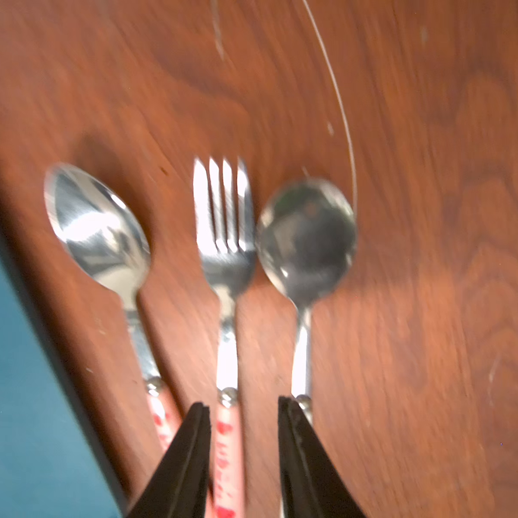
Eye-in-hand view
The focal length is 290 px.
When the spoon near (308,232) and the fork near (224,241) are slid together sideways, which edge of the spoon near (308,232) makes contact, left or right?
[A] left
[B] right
[A]
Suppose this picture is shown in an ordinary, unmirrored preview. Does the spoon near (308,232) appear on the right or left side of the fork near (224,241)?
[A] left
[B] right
[B]
